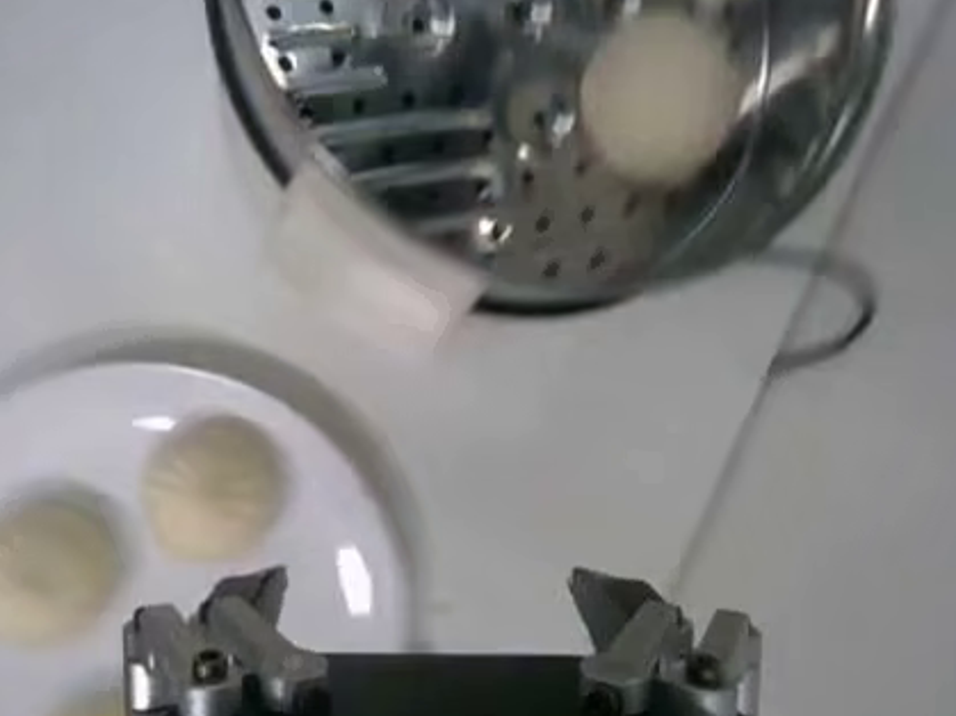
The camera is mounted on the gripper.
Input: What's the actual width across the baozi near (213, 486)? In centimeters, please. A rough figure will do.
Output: 8 centimeters, roughly.
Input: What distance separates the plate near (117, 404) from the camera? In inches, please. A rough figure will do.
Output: Looks like 16 inches.
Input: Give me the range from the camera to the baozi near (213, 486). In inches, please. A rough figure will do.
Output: I'd estimate 16 inches.
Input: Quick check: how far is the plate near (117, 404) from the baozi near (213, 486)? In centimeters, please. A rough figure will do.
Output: About 7 centimeters apart.
